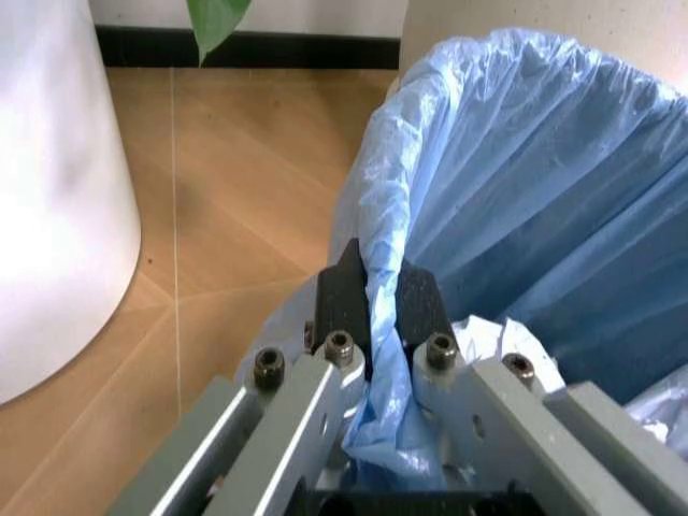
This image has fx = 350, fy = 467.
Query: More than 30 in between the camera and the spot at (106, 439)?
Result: no
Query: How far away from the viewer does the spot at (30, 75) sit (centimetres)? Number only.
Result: 26.8
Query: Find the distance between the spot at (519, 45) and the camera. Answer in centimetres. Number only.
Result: 15.0
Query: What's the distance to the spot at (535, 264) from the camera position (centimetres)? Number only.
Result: 22.4
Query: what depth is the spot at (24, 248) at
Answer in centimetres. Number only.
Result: 31.3
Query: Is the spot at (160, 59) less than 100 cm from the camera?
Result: yes
